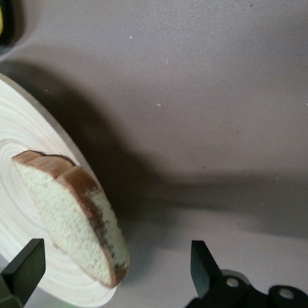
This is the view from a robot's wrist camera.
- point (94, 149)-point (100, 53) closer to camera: point (100, 53)
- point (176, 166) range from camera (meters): 0.19
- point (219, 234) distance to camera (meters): 0.20
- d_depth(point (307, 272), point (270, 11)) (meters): 0.05
